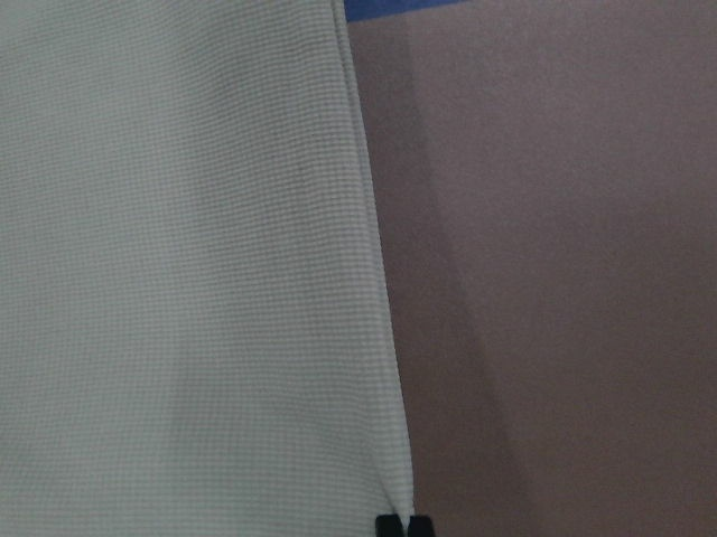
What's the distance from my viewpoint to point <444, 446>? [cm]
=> It's roughly 17.2cm from the lens.
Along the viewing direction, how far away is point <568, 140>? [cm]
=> It's roughly 16.9cm from the lens.
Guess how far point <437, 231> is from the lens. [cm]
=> Roughly 17.6cm from the viewpoint.
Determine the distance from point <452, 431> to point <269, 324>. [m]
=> approx 0.071m
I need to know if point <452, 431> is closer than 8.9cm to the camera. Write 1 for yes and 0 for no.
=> 0
